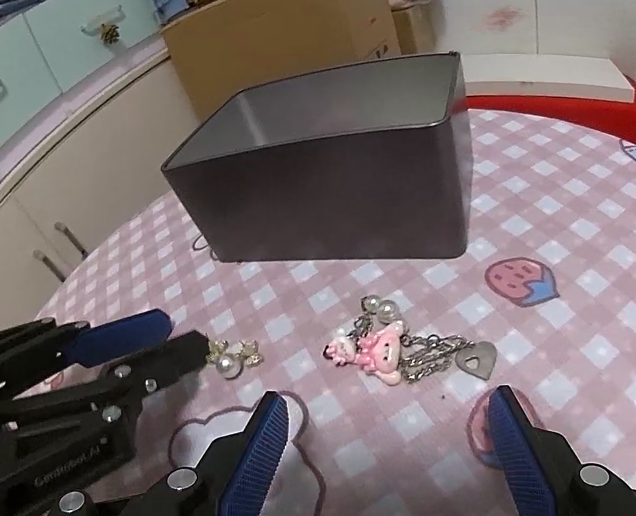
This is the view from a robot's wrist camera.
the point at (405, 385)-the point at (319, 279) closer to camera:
the point at (405, 385)
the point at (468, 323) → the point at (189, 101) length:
39 inches
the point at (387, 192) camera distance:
6 inches
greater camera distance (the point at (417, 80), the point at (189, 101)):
the point at (189, 101)
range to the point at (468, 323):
6 inches
